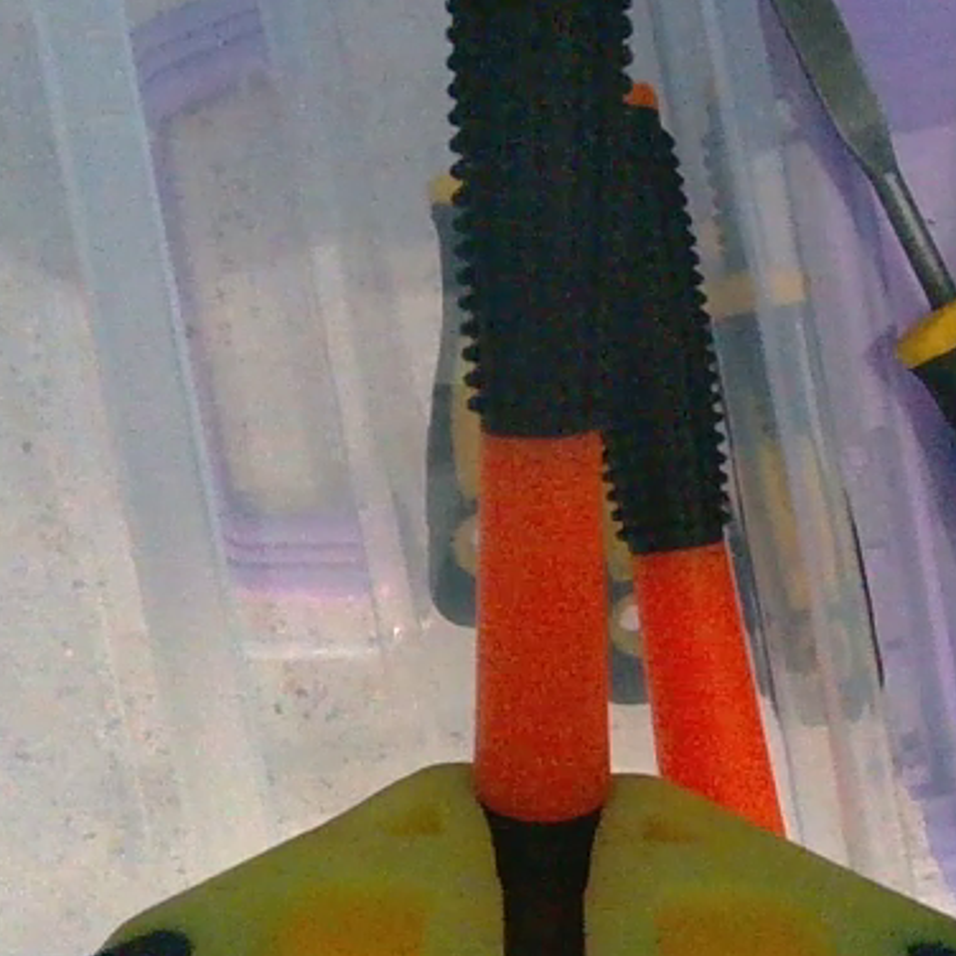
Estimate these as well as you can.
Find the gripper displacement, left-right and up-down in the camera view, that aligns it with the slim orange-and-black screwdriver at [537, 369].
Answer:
0.1 centimeters left / 4.6 centimeters up
